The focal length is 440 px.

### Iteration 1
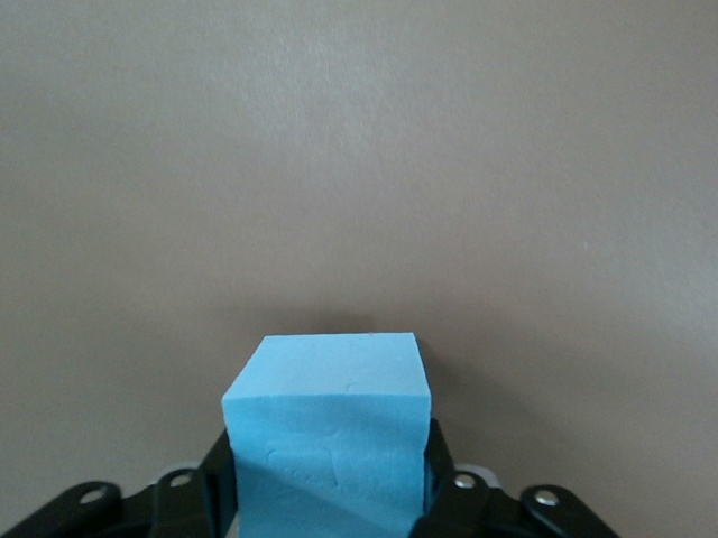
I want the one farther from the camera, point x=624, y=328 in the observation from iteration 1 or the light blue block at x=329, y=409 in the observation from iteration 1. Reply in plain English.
It would be point x=624, y=328 in the observation from iteration 1.

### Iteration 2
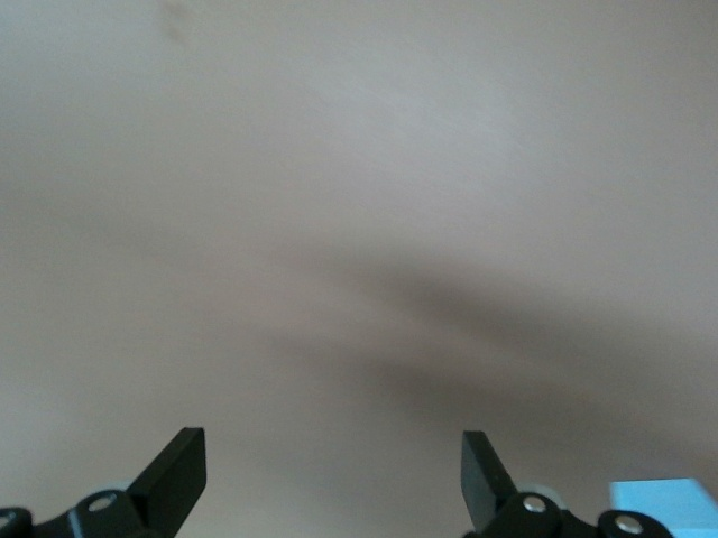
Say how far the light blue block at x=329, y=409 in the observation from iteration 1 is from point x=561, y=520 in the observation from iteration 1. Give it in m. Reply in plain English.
That's roughly 0.066 metres.
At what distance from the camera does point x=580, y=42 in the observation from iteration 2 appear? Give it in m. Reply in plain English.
0.316 metres, roughly.
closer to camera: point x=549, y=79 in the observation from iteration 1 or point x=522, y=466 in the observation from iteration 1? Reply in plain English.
point x=549, y=79 in the observation from iteration 1
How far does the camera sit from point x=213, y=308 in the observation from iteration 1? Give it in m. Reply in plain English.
Close to 0.204 metres.
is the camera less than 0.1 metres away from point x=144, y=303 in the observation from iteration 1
no
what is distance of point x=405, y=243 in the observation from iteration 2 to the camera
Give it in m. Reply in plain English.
That's 0.368 metres.
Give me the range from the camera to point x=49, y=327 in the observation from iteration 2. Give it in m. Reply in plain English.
That's 0.450 metres.
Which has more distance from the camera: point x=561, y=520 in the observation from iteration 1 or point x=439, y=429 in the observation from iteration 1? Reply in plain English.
Farther: point x=439, y=429 in the observation from iteration 1
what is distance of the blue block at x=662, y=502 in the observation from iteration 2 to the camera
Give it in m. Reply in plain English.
Roughly 0.361 metres.
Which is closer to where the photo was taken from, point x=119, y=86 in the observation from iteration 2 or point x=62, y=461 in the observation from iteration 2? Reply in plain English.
point x=119, y=86 in the observation from iteration 2
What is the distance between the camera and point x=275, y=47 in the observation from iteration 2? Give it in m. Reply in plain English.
Maybe 0.356 metres.
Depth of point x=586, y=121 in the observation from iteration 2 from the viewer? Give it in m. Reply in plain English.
0.326 metres, roughly.
